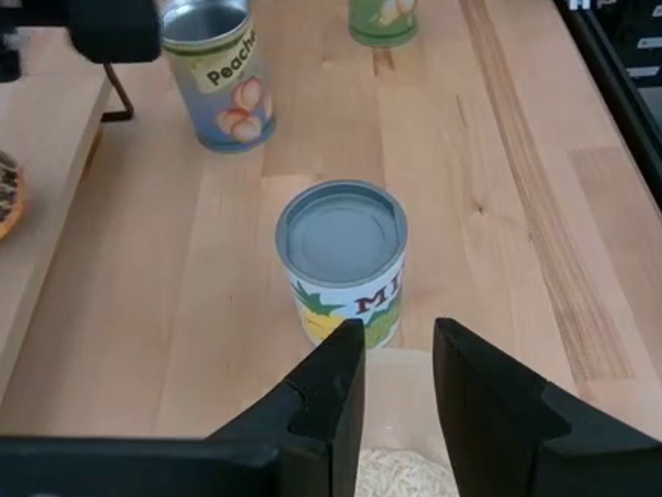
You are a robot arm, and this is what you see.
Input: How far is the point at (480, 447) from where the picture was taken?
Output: 7.5 centimeters
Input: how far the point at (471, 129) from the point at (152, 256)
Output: 26.0 centimeters
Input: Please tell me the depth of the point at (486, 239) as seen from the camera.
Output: 32.9 centimeters
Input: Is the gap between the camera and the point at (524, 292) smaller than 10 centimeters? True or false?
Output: False
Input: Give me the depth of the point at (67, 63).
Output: 48.7 centimeters
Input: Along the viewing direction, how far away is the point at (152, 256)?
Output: 34.3 centimeters
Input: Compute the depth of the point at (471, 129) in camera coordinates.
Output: 38.9 centimeters
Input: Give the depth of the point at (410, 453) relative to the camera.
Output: 25.3 centimeters
